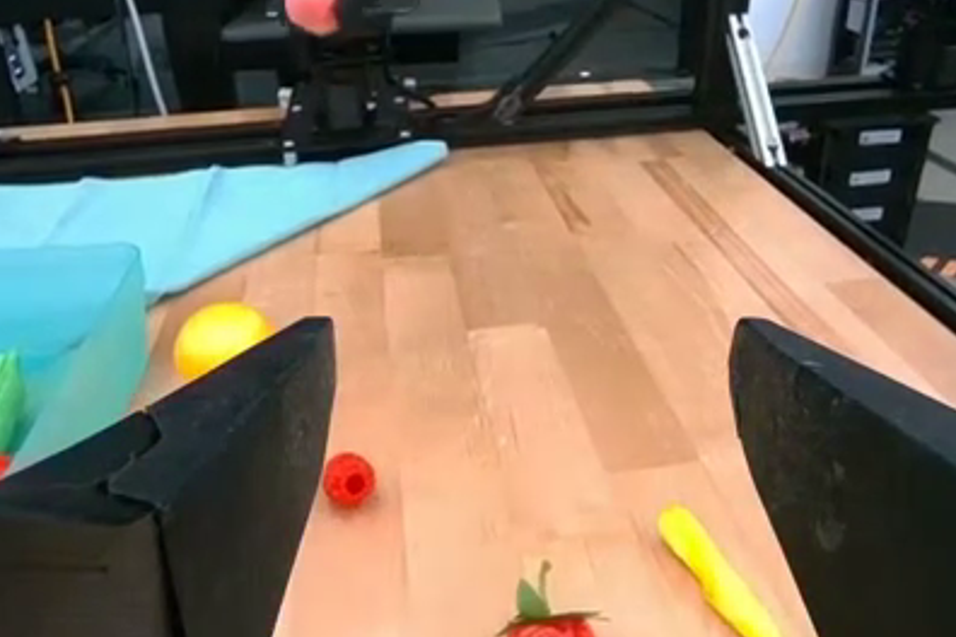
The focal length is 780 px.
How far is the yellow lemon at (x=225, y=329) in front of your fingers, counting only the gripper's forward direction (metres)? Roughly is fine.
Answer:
0.27 m
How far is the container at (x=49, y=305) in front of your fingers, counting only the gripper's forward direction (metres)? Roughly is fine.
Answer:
0.31 m
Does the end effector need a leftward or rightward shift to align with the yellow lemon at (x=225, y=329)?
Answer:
Left
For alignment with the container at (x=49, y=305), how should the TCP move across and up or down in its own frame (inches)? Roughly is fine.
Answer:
Left by 10 in and down by 6 in
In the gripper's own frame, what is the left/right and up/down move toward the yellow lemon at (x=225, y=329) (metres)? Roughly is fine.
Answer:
Left by 0.14 m and down by 0.14 m
